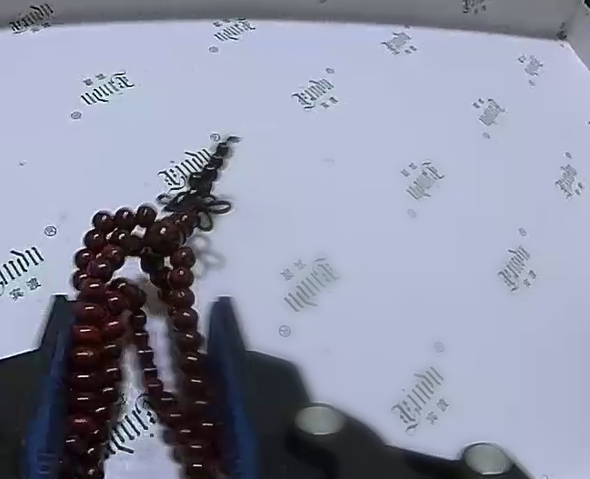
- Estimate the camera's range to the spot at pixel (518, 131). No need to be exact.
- 0.21 m
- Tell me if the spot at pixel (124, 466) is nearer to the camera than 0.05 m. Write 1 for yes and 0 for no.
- 0
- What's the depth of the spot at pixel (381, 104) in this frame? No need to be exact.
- 0.20 m
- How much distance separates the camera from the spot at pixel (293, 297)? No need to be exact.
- 0.14 m
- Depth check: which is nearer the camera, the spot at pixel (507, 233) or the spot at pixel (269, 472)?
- The spot at pixel (269, 472)
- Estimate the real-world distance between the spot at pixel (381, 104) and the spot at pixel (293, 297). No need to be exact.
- 0.09 m
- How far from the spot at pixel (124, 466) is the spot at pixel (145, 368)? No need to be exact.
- 0.02 m
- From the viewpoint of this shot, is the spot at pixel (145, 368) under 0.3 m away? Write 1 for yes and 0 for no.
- 1
